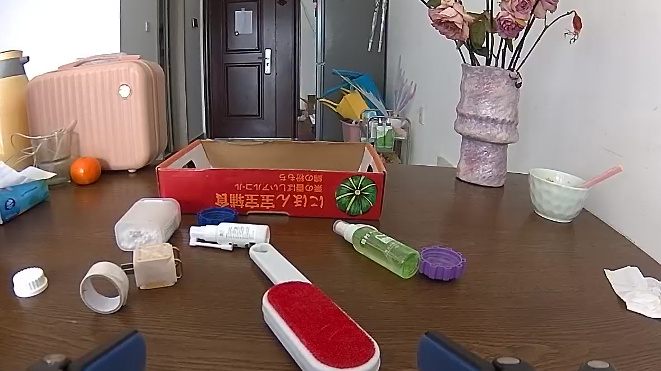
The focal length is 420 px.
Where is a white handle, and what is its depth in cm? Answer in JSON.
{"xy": [274, 264], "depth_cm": 42.9}
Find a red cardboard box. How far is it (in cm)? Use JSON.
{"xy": [292, 178], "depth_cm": 58.0}
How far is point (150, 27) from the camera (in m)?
3.255
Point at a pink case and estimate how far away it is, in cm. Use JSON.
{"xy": [114, 94], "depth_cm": 77.4}
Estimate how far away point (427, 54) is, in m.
1.920
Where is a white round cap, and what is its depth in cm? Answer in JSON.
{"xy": [30, 282], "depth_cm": 39.3}
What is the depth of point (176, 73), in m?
4.090
